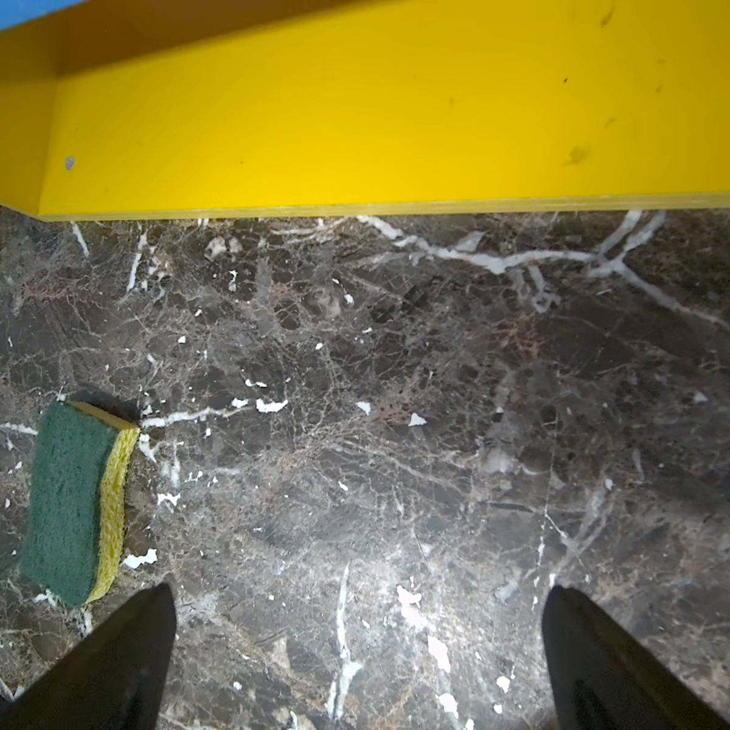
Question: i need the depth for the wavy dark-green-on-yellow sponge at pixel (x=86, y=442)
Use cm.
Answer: roughly 26.2 cm

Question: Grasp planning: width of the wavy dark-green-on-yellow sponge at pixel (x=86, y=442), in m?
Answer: roughly 0.067 m

